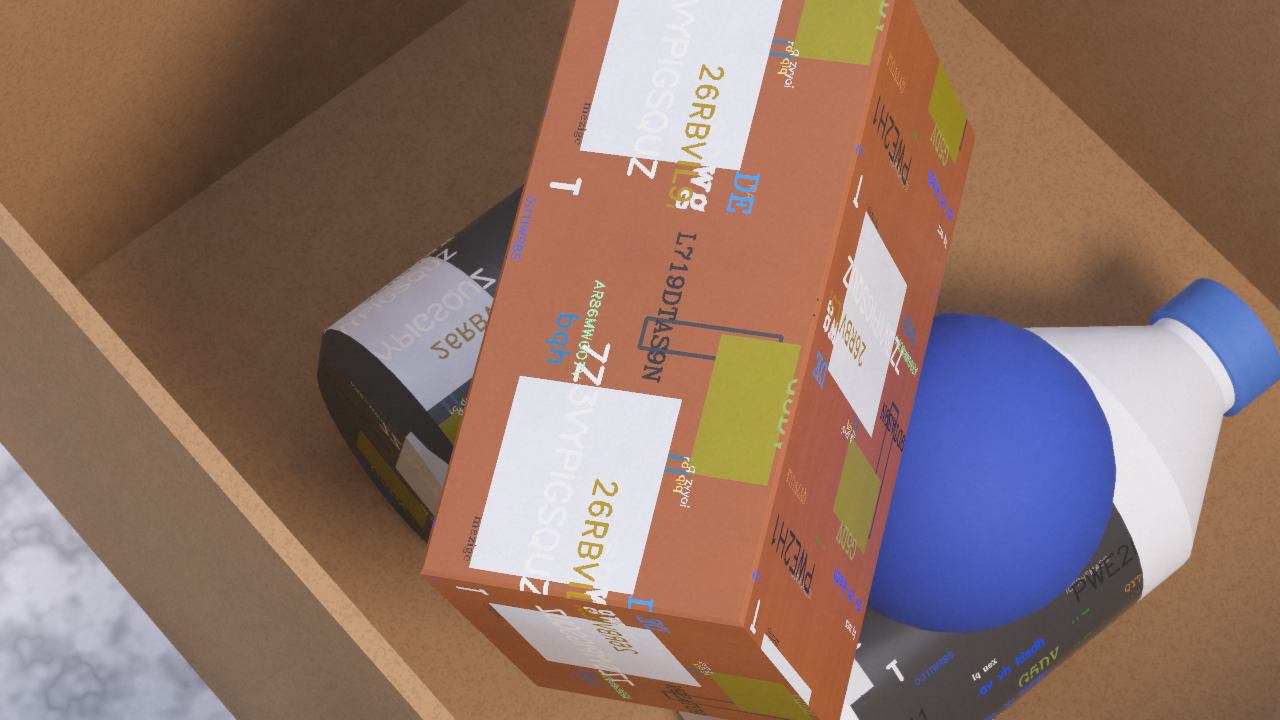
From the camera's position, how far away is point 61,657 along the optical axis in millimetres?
902

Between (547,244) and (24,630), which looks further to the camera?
(24,630)

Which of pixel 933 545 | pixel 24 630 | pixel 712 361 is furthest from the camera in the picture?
pixel 24 630

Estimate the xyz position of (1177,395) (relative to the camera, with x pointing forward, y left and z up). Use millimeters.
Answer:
(864, -120, -8)

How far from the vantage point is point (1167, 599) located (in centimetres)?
90.1

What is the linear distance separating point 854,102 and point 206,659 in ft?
0.779

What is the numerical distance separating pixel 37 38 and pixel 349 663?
0.619 ft

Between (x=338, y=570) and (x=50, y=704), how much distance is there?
0.073 meters

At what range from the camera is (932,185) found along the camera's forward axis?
0.768 meters

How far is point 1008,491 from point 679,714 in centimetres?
14.4

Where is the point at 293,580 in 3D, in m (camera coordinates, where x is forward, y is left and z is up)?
(0.731, 0.065, -0.042)

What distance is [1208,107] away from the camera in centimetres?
89.8

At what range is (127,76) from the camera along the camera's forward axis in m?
0.889

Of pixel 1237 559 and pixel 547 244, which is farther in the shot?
pixel 1237 559

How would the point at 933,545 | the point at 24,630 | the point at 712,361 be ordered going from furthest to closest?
the point at 24,630
the point at 933,545
the point at 712,361

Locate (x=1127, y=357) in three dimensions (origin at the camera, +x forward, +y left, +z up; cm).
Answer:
(86.4, -10.9, 0.1)

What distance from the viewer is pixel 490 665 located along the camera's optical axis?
89.6 centimetres

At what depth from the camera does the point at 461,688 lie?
0.894 meters

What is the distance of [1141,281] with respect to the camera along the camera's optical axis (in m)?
0.938

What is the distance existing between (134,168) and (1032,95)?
0.222 m

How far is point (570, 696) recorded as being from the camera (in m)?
0.892

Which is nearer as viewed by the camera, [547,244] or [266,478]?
[547,244]

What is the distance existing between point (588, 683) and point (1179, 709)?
0.604 ft
